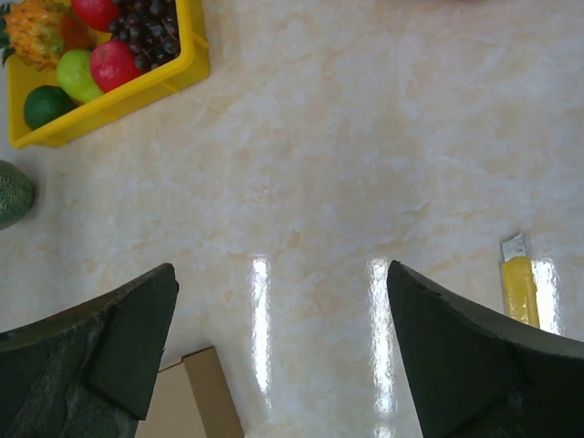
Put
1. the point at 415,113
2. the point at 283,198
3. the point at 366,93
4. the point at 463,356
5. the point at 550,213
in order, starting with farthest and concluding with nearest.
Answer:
the point at 283,198, the point at 366,93, the point at 415,113, the point at 550,213, the point at 463,356

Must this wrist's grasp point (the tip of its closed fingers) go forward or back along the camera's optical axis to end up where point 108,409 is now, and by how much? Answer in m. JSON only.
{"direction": "back", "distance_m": 0.058}

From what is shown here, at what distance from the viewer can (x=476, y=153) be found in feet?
1.119

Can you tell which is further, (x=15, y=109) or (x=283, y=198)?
(x=15, y=109)

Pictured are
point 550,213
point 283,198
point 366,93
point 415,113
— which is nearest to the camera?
point 550,213

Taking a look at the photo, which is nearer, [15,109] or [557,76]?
[557,76]

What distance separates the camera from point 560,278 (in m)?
0.306

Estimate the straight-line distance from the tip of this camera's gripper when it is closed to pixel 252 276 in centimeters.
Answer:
29.1

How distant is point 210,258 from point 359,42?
314 mm

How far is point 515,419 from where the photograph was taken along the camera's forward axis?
0.068 m

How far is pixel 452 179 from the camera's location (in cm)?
34.8

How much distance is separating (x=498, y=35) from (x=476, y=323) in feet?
1.184

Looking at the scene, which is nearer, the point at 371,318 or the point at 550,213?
the point at 550,213

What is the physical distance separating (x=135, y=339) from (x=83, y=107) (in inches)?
19.67

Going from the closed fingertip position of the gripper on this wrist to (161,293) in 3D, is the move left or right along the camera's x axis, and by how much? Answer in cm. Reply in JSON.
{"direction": "left", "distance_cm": 4.3}

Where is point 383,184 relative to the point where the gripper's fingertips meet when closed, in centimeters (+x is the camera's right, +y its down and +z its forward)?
(10.0, -5.9, 22.7)

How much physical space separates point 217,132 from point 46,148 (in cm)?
37.2

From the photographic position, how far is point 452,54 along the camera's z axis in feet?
1.172

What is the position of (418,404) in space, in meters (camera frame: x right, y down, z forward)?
(0.041, 0.060, 0.116)

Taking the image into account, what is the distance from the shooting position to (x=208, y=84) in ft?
1.592

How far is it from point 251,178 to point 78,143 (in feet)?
1.144

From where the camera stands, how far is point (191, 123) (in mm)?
492

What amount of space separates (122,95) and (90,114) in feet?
0.277

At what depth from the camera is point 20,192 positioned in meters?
0.579

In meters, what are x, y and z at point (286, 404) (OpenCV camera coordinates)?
(-0.006, 0.206, 0.401)

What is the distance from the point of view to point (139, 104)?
51.9 centimetres

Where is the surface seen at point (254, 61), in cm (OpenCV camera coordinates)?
(-4.9, -20.6, 45.7)
